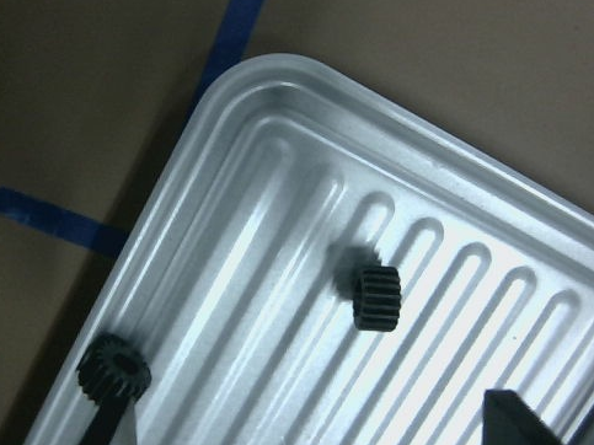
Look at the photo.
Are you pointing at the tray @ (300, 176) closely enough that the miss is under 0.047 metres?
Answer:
No.
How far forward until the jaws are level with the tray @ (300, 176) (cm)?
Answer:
3.5 centimetres.
